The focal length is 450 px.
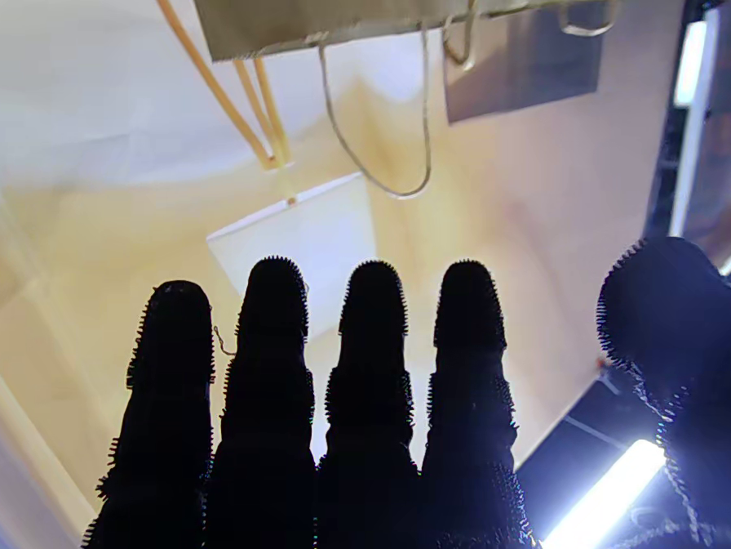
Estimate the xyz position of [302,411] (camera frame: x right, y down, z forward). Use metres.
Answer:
(-0.013, 0.028, 0.092)

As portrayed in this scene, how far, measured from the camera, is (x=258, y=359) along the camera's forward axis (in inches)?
3.69

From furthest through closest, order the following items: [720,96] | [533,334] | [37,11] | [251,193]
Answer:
[720,96], [533,334], [251,193], [37,11]

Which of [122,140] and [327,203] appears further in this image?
[327,203]

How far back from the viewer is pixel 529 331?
0.925 m

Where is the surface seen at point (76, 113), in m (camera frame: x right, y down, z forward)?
(-0.260, -0.145, 0.397)

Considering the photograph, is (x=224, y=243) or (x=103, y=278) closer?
(x=103, y=278)

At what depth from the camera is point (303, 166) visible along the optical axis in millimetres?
543

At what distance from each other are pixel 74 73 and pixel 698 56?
4.545 feet

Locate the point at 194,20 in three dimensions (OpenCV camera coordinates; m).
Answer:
(-0.176, -0.261, 0.458)

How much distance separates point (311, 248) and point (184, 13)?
0.281 metres

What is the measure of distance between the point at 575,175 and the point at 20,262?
2.841ft

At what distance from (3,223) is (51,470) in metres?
0.231

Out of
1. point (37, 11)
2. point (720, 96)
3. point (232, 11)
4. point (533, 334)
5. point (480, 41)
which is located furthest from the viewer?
point (720, 96)

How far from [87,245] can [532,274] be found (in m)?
0.753

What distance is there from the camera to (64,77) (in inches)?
15.40

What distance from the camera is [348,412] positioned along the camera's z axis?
96 mm

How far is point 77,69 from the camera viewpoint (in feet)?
1.303

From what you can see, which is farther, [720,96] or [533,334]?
[720,96]

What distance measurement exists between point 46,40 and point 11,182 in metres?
0.129

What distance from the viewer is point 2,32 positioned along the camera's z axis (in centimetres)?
36.5

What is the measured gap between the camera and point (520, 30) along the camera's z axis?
68.9 centimetres

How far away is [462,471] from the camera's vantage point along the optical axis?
8.6cm
